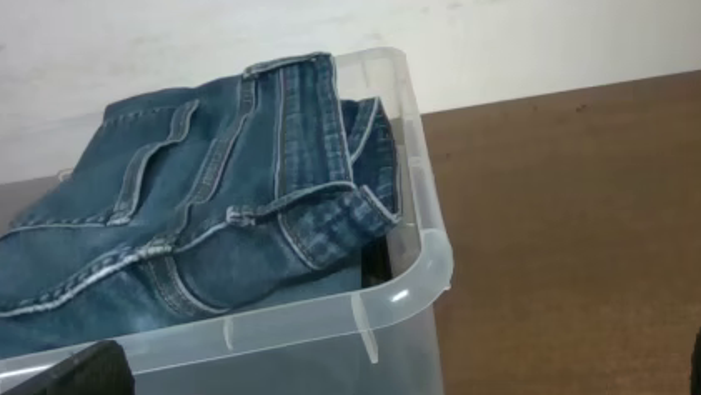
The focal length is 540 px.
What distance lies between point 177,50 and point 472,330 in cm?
47.9

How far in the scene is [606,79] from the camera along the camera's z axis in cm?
57.9

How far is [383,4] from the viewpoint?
574 mm

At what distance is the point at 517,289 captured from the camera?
0.355 metres

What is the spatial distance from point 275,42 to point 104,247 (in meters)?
0.406

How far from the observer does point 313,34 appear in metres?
0.602

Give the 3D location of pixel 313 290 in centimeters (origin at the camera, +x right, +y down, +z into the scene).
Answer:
(-1.5, 4.0, 23.9)

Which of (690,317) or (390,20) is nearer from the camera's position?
(690,317)

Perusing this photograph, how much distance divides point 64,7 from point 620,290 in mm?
637

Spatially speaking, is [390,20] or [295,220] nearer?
[295,220]

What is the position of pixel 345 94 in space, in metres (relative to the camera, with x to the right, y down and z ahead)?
(-0.003, -0.075, 0.389)

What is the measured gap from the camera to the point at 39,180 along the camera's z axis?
0.736 metres

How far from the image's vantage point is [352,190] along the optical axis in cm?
24.0

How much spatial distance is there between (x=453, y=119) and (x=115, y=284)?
17.19 inches

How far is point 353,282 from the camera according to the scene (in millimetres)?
237

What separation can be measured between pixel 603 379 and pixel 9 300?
0.288 m

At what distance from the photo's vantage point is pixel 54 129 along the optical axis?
70.3cm

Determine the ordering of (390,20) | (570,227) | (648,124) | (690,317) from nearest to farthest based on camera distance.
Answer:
(690,317)
(570,227)
(648,124)
(390,20)

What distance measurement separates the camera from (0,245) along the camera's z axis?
0.916ft

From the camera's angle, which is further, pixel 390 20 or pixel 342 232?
pixel 390 20

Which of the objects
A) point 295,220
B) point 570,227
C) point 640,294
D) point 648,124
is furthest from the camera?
point 648,124

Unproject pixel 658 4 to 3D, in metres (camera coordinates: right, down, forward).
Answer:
(0.321, -0.201, 0.528)

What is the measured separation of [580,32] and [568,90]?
0.065 m
